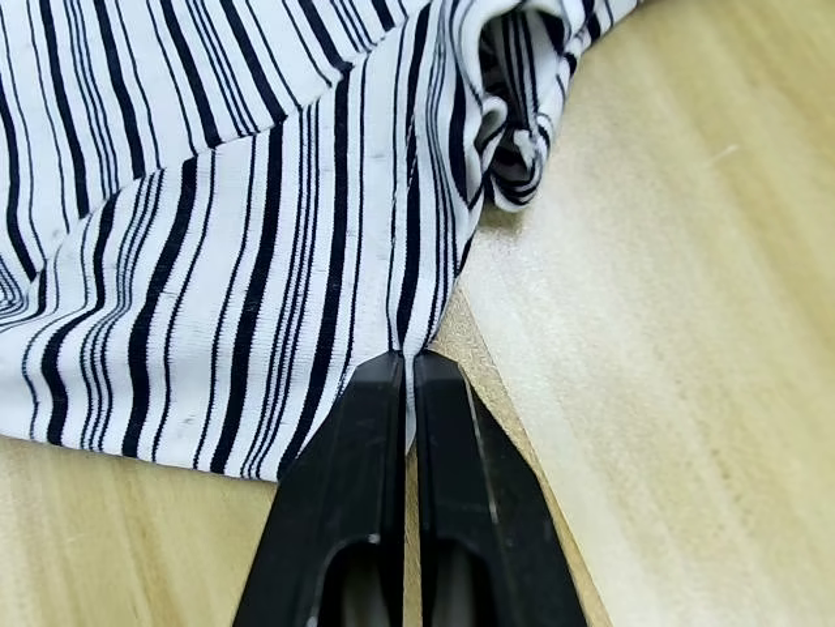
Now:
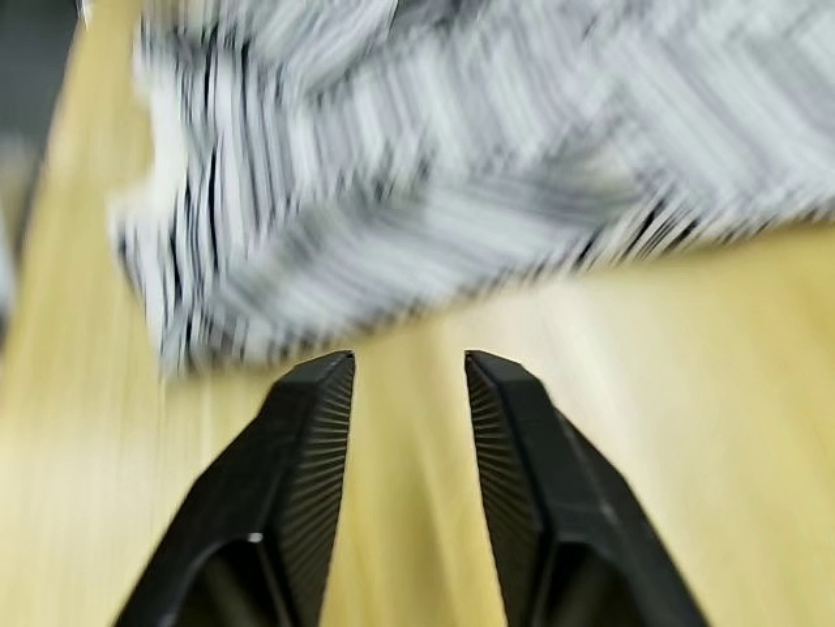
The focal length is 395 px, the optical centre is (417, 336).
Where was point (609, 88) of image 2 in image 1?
out of view
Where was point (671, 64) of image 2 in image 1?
out of view
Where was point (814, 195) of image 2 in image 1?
out of view
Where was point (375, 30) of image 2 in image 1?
out of view
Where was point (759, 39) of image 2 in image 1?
out of view
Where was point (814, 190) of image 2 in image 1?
out of view
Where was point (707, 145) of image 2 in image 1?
out of view
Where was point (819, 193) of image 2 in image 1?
out of view
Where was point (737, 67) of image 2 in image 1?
out of view
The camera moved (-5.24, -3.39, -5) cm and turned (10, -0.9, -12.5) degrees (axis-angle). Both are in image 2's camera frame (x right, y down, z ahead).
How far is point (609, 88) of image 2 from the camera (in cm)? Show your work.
Same point in image 1: out of view, so can't triangulate
Depth by eye ≈ 18.1 cm
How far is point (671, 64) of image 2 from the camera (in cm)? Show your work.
Same point in image 1: out of view, so can't triangulate
Depth by eye ≈ 18.1 cm
